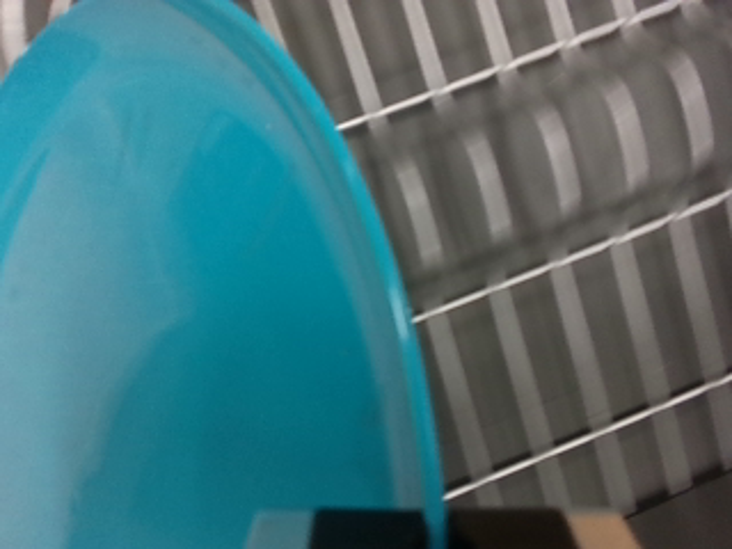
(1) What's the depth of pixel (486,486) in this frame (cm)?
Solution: The camera is 33.6 cm from pixel (486,486).
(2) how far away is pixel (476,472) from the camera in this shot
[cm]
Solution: Maybe 33.8 cm.
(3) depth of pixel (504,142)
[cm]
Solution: Maybe 33.2 cm.
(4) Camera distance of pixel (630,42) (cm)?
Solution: 32.4 cm from the camera.
